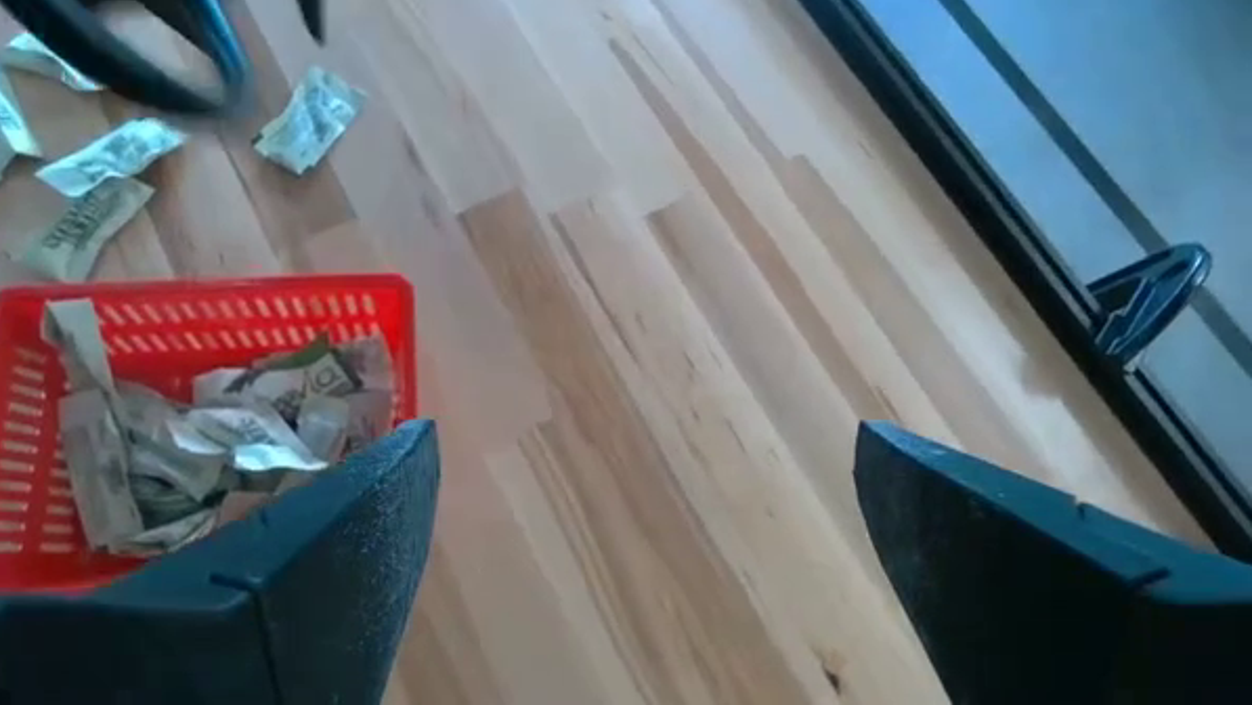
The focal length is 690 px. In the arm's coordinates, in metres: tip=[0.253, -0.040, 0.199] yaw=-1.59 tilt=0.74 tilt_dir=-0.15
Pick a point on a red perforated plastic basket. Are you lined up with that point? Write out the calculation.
Red perforated plastic basket: at (187, 328)
Where the gripper would land, going straight down: (559, 541)
Gap right in the image ~ -0.162 m
Gap up in the image ~ 0.080 m
Image right, in the arm's axes = (cos(yaw), sin(yaw)) = (cos(-1.59), sin(-1.59)) = (-0.019, -1.000)
Image up, in the arm's axes = (-sin(yaw), cos(yaw)) = (1.000, -0.019)
Move = gap right * image right + gap up * image up = -0.162 * (-0.019, -1.000) + 0.080 * (1.000, -0.019) = (0.083, 0.160) m
Target = tip + move = (0.253, -0.040) + (0.083, 0.160) = (0.336, 0.120) m
Length of the move = sqrt(0.083**2 + 0.160**2) = 0.180 m
Lined up (within 0.02 m)? 0.180 >= 0.02, so no
